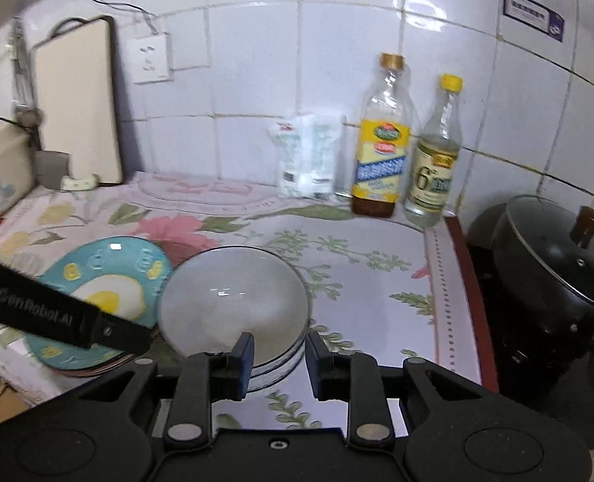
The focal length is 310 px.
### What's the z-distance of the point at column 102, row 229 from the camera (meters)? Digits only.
0.47

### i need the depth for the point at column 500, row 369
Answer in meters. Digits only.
0.33

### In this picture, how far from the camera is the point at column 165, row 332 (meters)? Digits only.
0.19

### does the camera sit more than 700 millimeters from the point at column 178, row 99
No.

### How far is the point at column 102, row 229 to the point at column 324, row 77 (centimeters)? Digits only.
44

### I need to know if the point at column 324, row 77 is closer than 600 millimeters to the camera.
Yes.

